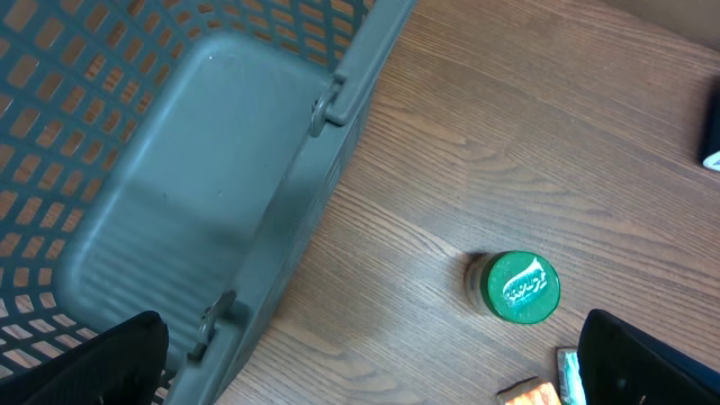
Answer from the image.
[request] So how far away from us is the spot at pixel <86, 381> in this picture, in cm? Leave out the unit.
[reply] 6.8
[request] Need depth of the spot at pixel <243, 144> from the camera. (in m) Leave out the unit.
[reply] 0.432
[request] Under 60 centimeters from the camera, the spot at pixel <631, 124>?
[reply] Yep
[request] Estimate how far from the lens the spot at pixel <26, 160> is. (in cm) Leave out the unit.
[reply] 31.2
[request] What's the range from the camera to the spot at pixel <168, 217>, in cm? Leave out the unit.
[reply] 41.7
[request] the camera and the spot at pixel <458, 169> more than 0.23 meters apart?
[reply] Yep
